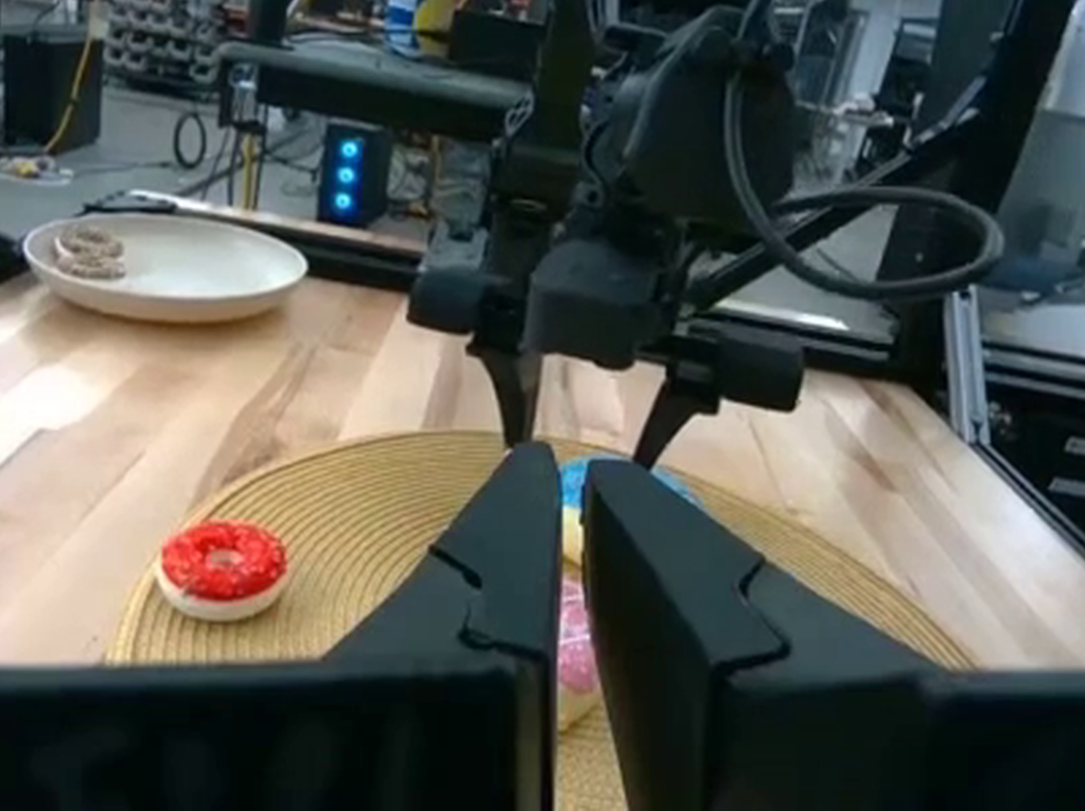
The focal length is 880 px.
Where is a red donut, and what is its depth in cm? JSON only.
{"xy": [225, 558], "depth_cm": 33.6}
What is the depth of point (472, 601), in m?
0.066
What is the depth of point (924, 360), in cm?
74.1
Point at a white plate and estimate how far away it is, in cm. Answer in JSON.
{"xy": [212, 271], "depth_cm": 69.0}
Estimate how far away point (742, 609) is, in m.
0.065
